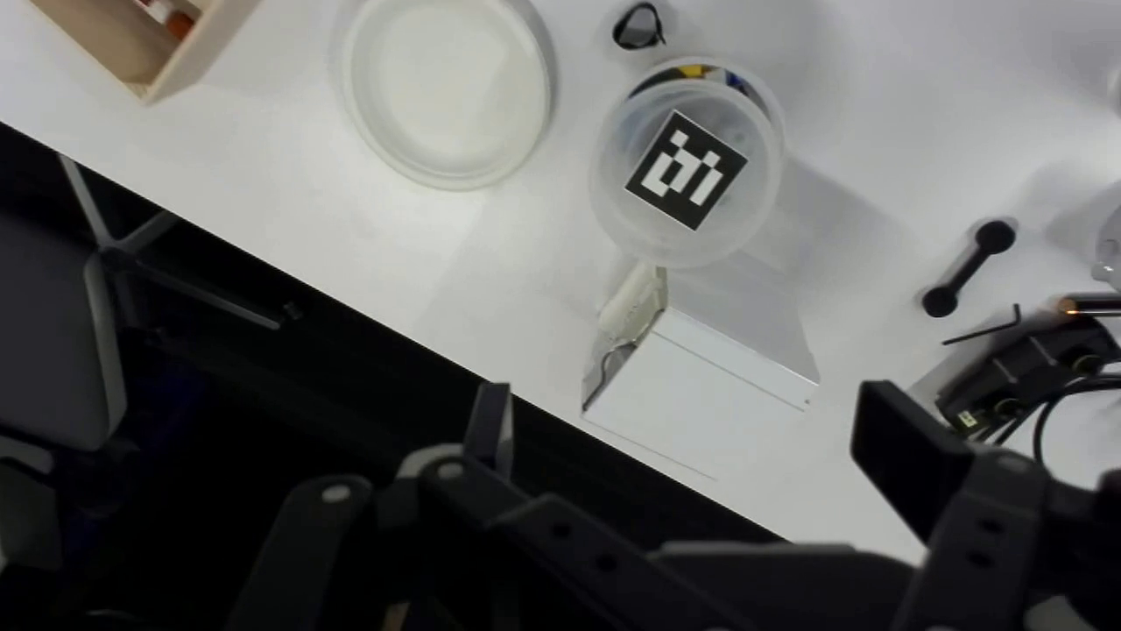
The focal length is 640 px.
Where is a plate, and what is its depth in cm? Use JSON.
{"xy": [447, 88], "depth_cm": 46.0}
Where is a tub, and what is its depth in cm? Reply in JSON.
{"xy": [649, 223], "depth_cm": 42.3}
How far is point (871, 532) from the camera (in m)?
0.68
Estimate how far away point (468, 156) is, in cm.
48.6
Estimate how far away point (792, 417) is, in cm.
43.8
